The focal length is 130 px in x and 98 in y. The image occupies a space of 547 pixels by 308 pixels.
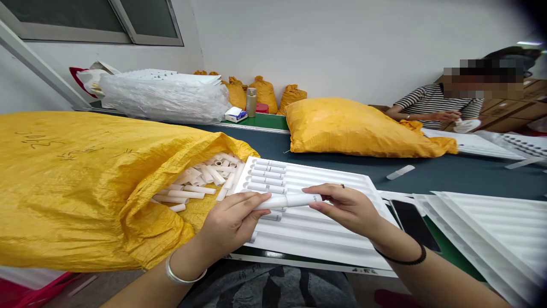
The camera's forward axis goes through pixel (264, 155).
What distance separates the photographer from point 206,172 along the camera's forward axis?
17.25 inches

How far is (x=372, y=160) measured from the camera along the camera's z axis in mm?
656

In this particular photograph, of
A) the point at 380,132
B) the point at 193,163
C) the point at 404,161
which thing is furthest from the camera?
the point at 404,161

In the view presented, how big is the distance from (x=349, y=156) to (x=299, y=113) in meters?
0.373

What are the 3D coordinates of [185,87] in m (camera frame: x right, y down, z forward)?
(-0.344, -0.391, 0.584)

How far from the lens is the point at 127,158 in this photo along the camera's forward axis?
0.325 meters

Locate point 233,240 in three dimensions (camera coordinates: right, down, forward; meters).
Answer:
(-0.040, 0.142, 0.168)

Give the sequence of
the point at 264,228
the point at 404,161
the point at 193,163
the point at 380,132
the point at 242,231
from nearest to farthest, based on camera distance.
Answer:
the point at 242,231 → the point at 264,228 → the point at 193,163 → the point at 380,132 → the point at 404,161

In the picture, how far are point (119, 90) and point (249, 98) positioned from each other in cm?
56.7

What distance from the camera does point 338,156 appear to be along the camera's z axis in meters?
0.662

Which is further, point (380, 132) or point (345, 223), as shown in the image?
point (380, 132)

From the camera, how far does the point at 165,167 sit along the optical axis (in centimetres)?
31.3

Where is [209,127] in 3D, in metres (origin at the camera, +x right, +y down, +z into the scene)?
(-0.326, -0.213, 0.784)

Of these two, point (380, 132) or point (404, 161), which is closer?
point (380, 132)

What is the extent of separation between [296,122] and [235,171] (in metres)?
0.421

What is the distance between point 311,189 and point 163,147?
1.396ft

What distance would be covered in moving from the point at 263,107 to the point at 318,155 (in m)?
1.234

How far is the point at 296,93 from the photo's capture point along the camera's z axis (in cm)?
203.8

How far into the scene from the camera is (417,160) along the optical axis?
68.1 centimetres

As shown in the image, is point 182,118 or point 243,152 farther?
point 182,118

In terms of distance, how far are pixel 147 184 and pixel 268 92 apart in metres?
2.149

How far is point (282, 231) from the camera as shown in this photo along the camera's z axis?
12.15 inches

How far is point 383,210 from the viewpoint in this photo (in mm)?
380
